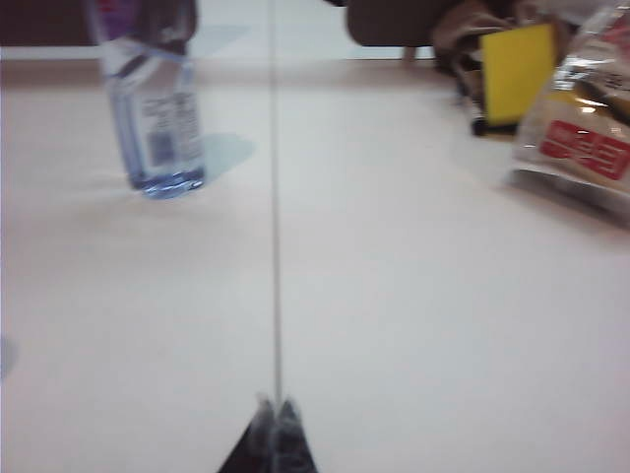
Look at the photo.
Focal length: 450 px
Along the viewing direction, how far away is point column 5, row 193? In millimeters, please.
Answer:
Roughly 362 millimeters.
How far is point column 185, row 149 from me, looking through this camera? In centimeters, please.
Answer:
Roughly 34.8 centimeters.
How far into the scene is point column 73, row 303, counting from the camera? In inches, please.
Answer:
Roughly 10.7 inches.
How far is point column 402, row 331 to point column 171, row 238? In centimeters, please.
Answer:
Roughly 17.5 centimeters.
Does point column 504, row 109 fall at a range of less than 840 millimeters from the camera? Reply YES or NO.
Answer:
YES.
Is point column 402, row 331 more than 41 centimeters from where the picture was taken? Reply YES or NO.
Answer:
NO.
